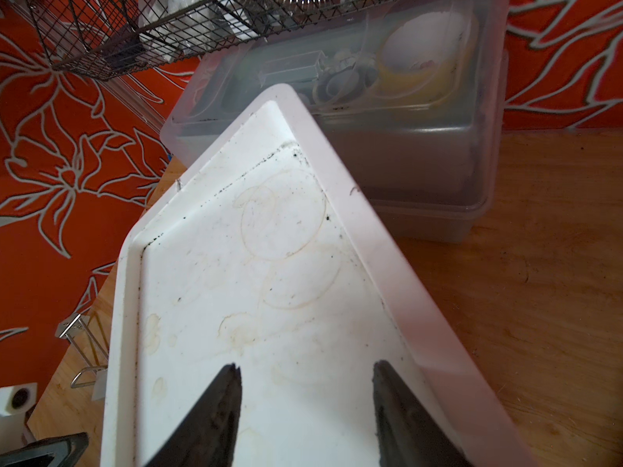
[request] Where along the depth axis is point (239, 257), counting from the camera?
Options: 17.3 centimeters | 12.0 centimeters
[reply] 17.3 centimeters
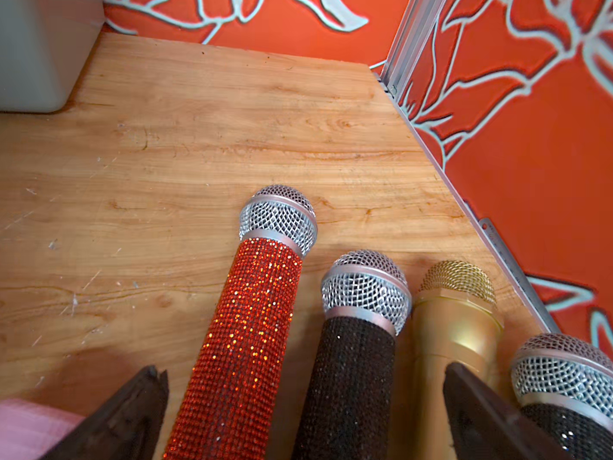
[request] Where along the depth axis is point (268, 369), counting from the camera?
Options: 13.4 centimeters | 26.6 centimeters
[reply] 13.4 centimeters
